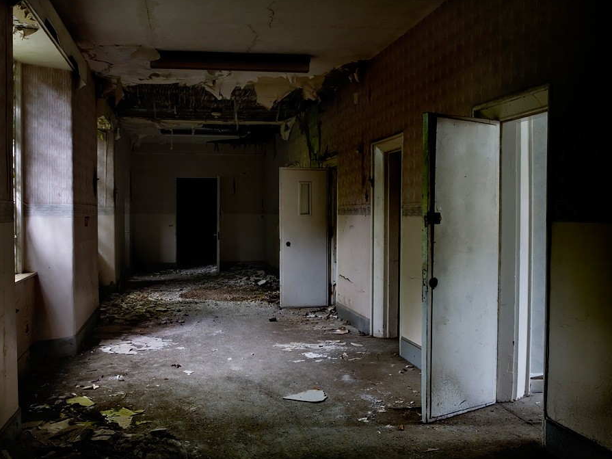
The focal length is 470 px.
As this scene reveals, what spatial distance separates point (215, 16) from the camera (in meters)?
3.69

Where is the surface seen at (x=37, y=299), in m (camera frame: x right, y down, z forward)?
(-2.29, 0.60, 3.90)

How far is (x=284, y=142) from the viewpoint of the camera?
865 centimetres

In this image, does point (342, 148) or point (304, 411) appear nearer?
point (304, 411)

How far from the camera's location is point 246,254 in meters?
10.7

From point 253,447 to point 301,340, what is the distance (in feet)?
7.11

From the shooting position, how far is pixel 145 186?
998 cm

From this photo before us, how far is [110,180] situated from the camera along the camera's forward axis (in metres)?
6.99

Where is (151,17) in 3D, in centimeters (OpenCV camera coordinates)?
(-122, -168, 367)

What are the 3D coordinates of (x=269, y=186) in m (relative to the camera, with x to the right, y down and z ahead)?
(-0.80, -0.93, 10.10)

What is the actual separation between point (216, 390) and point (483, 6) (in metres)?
3.15

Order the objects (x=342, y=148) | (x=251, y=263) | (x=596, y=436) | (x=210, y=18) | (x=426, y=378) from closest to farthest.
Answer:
(x=596, y=436), (x=426, y=378), (x=210, y=18), (x=342, y=148), (x=251, y=263)

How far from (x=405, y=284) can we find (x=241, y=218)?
6873 mm

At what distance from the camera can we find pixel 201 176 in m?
10.2

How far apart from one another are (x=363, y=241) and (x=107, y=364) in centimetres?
276

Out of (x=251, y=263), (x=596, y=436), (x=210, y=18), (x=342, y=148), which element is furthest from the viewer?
(x=251, y=263)

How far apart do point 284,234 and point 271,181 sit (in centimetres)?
381

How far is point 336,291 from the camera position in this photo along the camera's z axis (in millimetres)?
6001

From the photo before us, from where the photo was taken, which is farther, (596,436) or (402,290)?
(402,290)

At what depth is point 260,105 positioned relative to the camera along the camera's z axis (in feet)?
22.7

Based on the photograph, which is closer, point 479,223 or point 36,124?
point 479,223

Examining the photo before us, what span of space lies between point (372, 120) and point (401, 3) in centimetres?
139

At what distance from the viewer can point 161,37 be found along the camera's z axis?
4127mm
